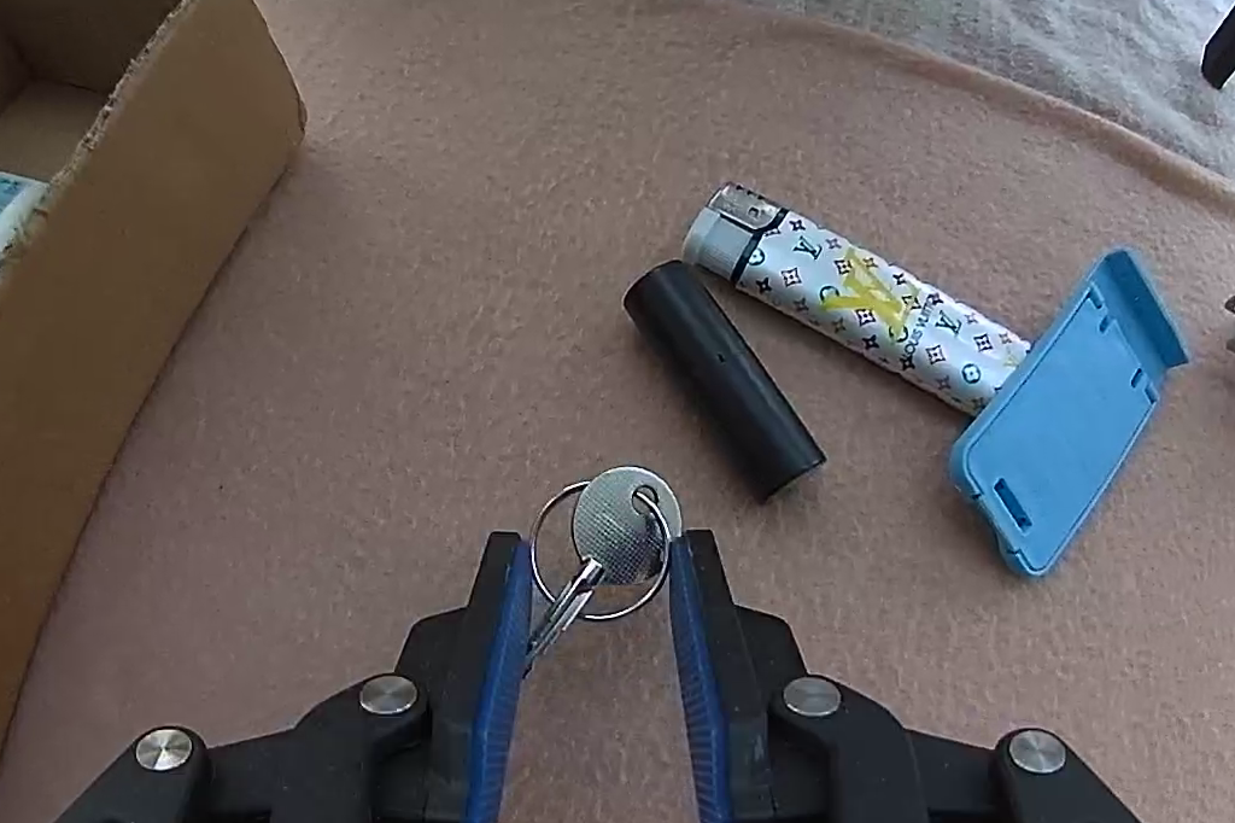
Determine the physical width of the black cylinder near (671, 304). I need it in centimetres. Roughly 1.5 centimetres
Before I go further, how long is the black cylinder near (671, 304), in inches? Roughly 2.0 inches
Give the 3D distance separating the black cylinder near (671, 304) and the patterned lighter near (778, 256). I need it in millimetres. Roughly 29 millimetres
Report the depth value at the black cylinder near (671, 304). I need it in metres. Roughly 0.149 metres
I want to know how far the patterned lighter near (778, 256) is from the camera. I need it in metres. Roughly 0.158 metres
